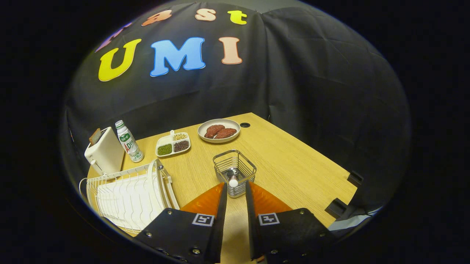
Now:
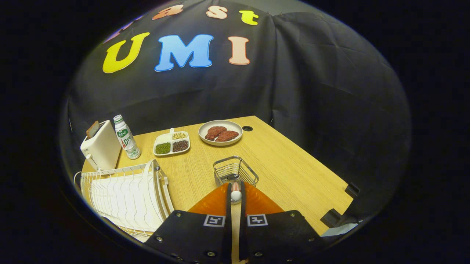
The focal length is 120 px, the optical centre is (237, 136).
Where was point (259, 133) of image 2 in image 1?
[257, 129]
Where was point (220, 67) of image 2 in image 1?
[214, 68]
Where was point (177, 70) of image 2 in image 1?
[172, 74]
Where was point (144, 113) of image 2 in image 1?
[143, 117]
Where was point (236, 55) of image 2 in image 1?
[228, 55]
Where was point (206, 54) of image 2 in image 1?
[199, 56]
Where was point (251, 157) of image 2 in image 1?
[250, 152]
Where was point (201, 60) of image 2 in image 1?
[194, 63]
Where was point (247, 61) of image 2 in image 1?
[240, 60]
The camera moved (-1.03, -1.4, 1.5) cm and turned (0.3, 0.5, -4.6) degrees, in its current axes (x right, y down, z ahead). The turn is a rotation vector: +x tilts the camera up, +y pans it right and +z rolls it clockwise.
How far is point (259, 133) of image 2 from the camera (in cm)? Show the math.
Match in image 1: (257, 129)
Lens distortion: small
Without the rotation = (257, 129) rotated by (-0.3, -0.5, 4.6) degrees = (256, 131)
Parallax in x = 256 - 259 = -3 px, too small to triangulate
Depth ≈ 56.3 cm
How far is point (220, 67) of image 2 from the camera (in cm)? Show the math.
Match in image 1: (214, 68)
Lens distortion: too large to triangulate
Depth ≈ 65.8 cm
